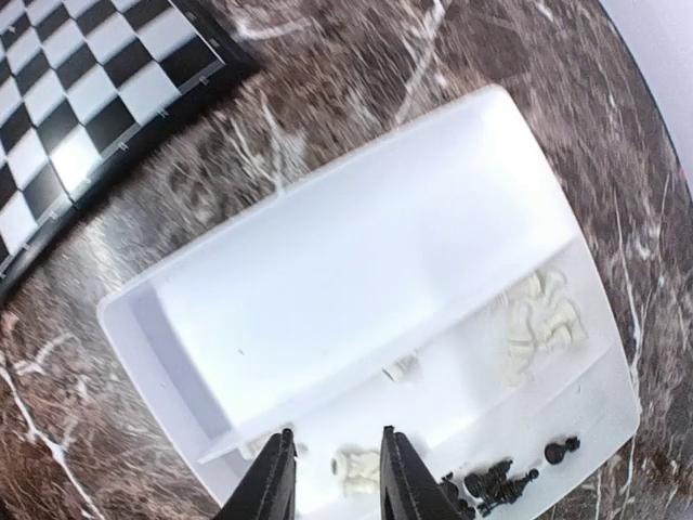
Let me know the depth of the point at column 119, row 245.
20.7 cm.
How far is the point at column 231, row 340 from where the picture was taken?
20.9 cm.
Checking: how far is the point at column 440, row 206 from my camera right now?
21.9 cm.
What's the depth to the point at column 285, row 408?
20.6 cm.
